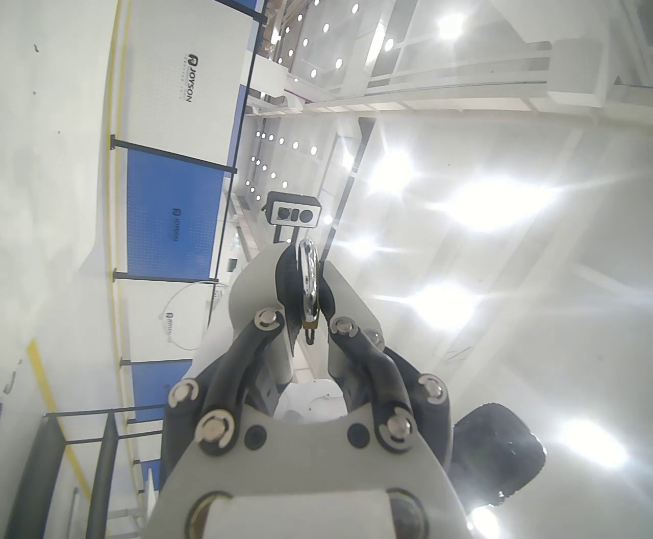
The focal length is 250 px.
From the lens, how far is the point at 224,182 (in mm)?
2739

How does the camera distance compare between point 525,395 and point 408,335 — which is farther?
point 408,335

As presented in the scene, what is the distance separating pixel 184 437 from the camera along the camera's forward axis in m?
0.06

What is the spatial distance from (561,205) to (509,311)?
1.50 metres

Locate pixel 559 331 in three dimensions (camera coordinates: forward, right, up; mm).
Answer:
(2838, 3025, -772)

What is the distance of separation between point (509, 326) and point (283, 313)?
4223 mm

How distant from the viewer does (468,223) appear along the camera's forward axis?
3678 millimetres

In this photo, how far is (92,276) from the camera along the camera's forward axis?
7.166 feet

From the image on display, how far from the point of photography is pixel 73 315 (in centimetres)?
181.1

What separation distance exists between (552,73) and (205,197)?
4.29 m

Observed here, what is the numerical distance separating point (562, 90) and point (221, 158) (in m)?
3.94

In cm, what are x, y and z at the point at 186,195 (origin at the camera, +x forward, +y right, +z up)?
(265.9, -143.4, 81.6)

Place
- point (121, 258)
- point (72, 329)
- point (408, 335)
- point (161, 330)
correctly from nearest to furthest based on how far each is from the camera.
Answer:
point (72, 329)
point (121, 258)
point (161, 330)
point (408, 335)

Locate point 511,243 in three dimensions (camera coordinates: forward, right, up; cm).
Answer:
(327.7, 270.4, 35.6)

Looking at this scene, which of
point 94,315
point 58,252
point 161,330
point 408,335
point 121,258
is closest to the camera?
point 58,252

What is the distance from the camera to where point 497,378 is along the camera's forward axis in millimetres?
3332

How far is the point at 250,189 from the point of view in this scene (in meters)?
7.35

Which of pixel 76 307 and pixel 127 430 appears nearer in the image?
pixel 76 307

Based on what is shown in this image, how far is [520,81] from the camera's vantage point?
285.9cm

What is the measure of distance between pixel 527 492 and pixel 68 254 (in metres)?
4.67

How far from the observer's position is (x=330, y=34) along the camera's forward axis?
5.08 m

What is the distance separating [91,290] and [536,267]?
5074 millimetres
